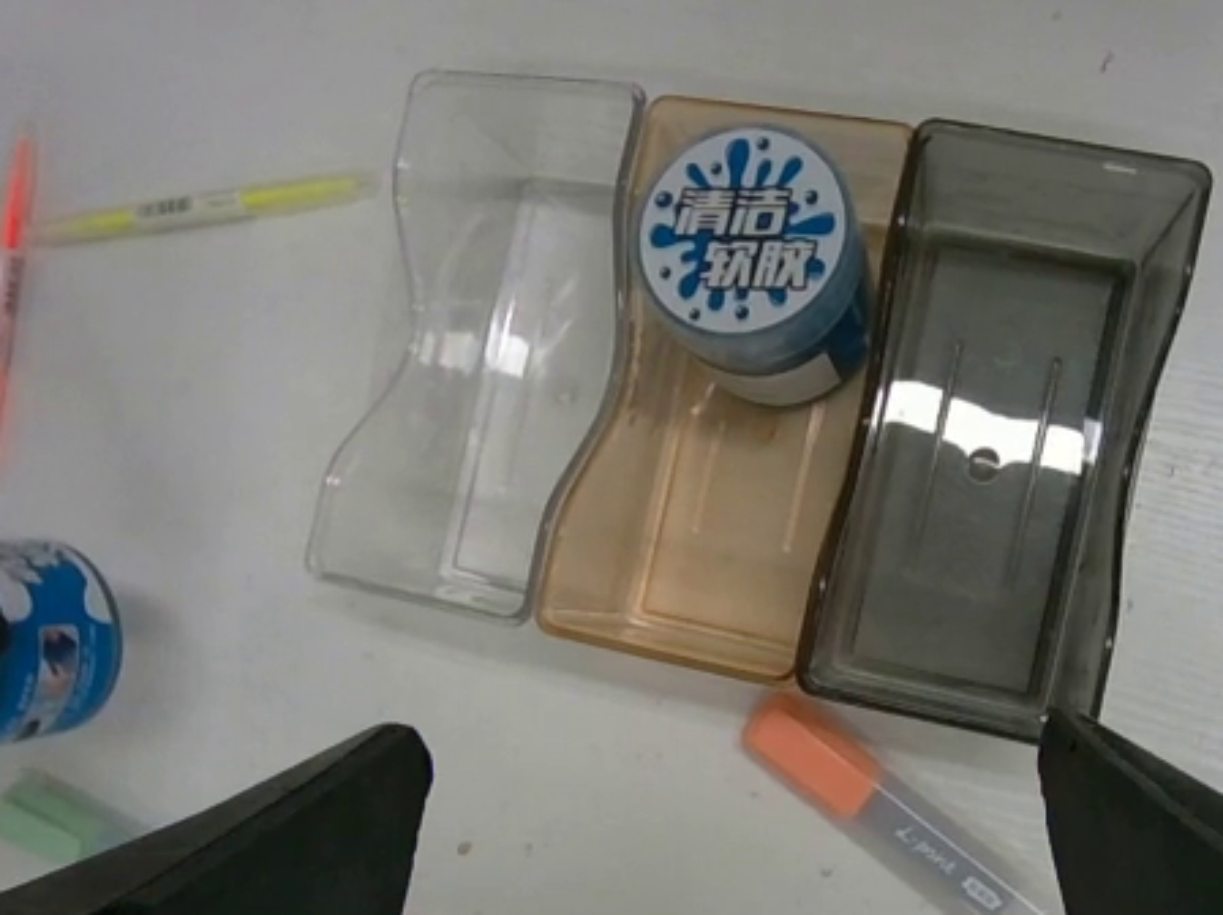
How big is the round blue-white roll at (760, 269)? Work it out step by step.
Actual span: about 8.4 cm
Edge pixels: (698, 143), (823, 394)
Span in the image = sqrt((823 - 698)^2 + (394 - 143)^2) = 280 px
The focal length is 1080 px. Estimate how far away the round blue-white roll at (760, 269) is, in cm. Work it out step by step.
Depth = focal length * actual span / span in the image = 1080 * 8.4 / 280 = 32.4 cm
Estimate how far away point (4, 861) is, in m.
0.417
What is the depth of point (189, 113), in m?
0.418
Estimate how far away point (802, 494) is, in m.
0.363
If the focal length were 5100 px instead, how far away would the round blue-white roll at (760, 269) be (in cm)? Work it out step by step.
Depth = focal length * actual span / span in the image = 5100 * 8.4 / 280 = 153.0 cm
